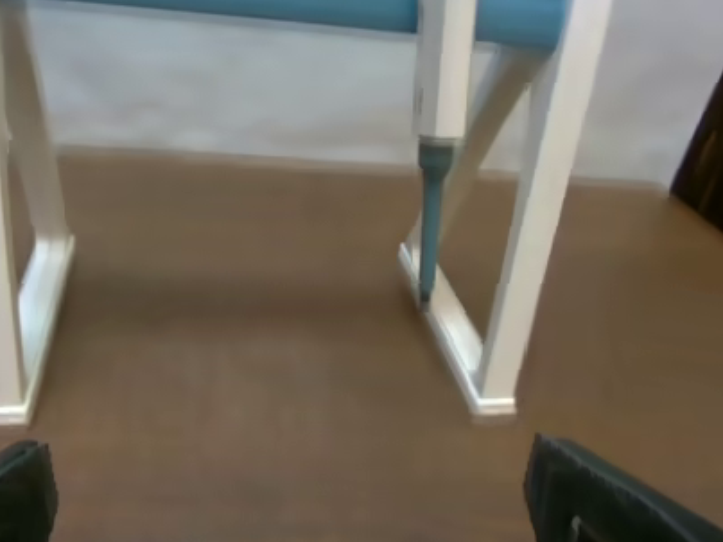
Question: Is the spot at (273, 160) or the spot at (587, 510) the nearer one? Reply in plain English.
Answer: Looking at the spot at (273, 160) and the spot at (587, 510), the camera sits closer to the spot at (587, 510).

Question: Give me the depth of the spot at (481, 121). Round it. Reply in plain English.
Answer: The camera is separated from the spot at (481, 121) by 39 cm.

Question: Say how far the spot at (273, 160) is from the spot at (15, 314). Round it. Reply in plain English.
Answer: Measured point to point, the spot at (273, 160) and the spot at (15, 314) are 37 cm apart.

